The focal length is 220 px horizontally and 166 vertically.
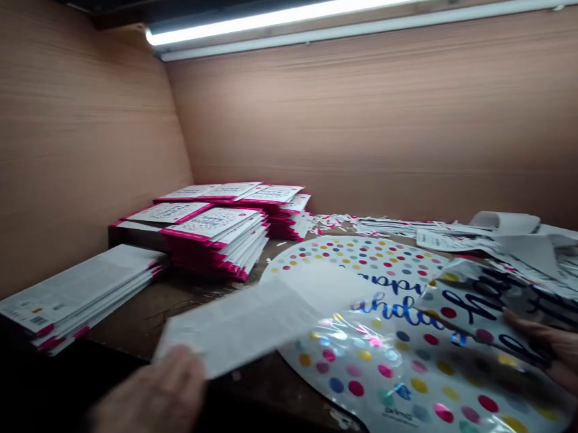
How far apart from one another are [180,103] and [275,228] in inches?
22.23

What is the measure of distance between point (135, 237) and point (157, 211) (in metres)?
0.097

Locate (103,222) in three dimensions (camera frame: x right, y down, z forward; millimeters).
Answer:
(-445, 20, 466)

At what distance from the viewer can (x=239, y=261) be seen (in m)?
0.424

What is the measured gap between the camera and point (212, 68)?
0.550 m

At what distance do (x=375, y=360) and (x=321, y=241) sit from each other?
1.074 ft

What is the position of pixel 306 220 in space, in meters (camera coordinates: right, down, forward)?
(0.051, 0.018, 0.694)

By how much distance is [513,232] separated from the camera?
545mm

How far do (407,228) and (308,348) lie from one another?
19.32 inches

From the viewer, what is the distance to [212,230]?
405mm

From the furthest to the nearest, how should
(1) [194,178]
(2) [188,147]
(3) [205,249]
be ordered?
(1) [194,178] → (2) [188,147] → (3) [205,249]

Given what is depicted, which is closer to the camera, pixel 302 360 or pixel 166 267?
pixel 302 360

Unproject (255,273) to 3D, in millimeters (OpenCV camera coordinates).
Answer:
(-72, 161, 450)

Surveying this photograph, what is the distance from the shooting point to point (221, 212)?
0.499 meters

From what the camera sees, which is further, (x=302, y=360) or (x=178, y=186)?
(x=178, y=186)

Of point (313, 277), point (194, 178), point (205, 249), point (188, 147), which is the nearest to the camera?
point (205, 249)

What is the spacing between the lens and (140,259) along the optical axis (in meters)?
0.413

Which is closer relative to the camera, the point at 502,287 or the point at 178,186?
the point at 502,287

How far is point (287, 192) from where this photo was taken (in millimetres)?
595

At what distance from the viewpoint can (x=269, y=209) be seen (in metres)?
0.531

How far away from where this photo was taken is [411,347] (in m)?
0.317

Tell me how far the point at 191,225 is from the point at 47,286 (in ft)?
0.918

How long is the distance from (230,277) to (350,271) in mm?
248
